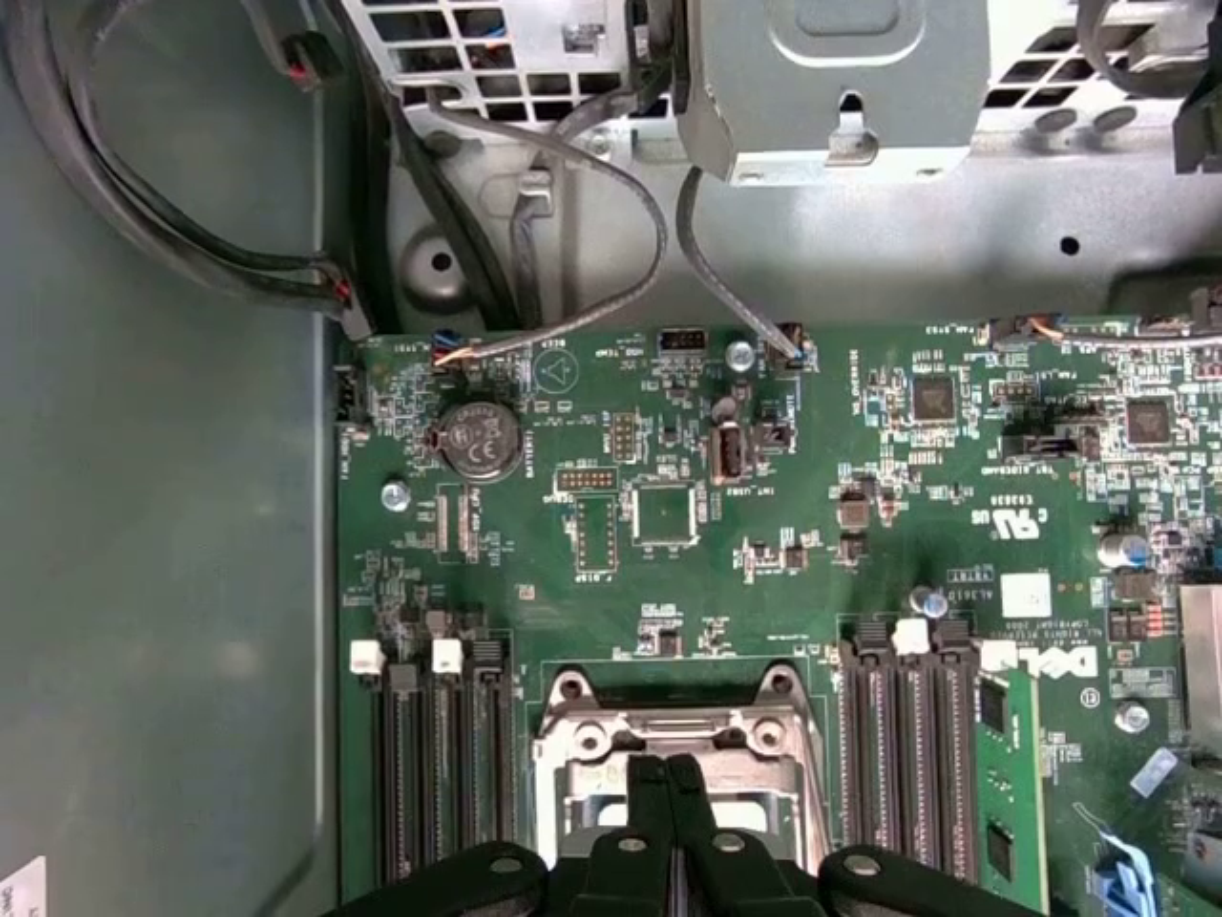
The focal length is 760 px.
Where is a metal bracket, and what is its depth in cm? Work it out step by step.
Pixel: (831, 79)
Edges: (690, 92), (988, 92)
Size in pixels = 988 - 690 = 298 px
True size ≈ 5.0 cm
Distance from the camera = focal length · true size / size in pixels = 760 · 5.0 / 298 = 12.8 cm
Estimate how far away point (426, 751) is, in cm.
19.8
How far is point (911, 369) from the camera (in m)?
0.20
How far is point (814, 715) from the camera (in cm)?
20.1
